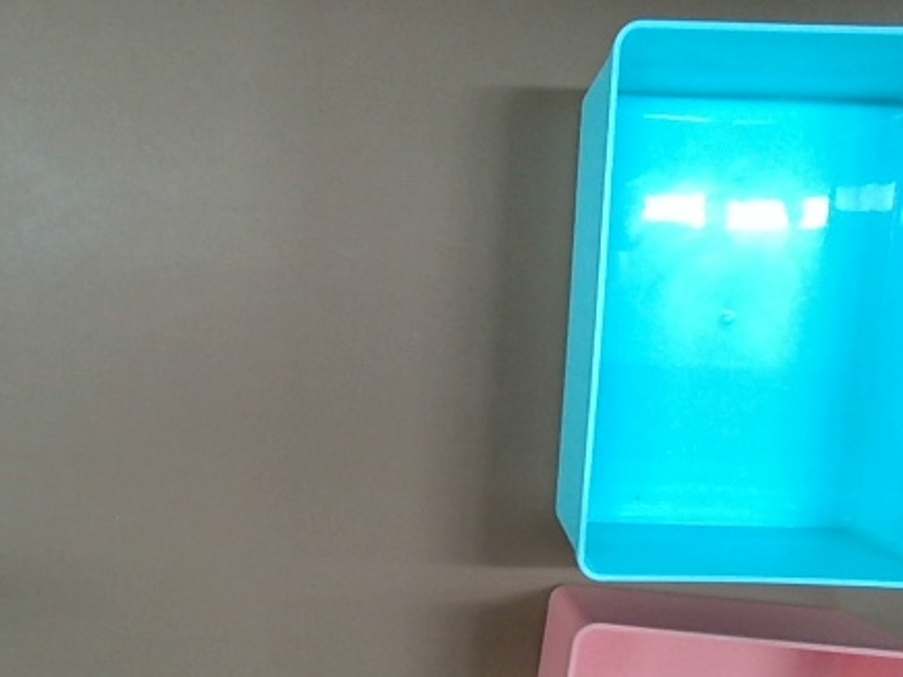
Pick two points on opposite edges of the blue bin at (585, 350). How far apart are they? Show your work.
Physical span ~ 31.4 cm
Opposite edges: (779, 584), (796, 25)
Span in the image = sqrt((796 - 779)**2 + (584 - 25)**2) = 559 px
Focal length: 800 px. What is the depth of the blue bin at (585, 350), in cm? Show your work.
Distance = focal length * physical span / span in the image = 800 * 31.4 / 559 = 44.9 cm
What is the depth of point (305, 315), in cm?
55.6
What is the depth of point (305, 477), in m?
0.575
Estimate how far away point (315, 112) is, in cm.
53.6
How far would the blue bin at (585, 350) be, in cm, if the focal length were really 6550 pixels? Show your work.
Distance = focal length * physical span / span in the image = 6550 * 31.4 / 559 = 367.9 cm
